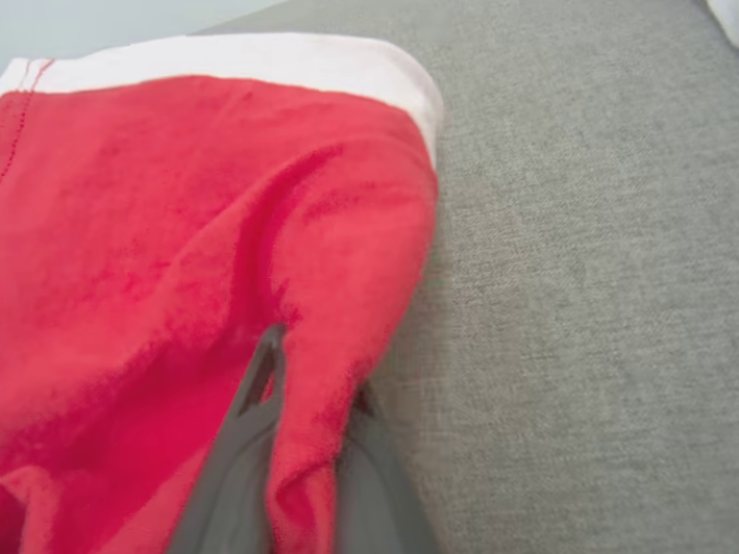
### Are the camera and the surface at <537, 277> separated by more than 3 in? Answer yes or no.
yes

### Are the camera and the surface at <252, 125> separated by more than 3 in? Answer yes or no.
yes

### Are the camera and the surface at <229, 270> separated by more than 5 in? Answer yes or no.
no

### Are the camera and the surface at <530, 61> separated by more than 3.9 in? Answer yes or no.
yes

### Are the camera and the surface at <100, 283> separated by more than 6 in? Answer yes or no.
no

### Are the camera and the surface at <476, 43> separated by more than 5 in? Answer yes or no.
yes

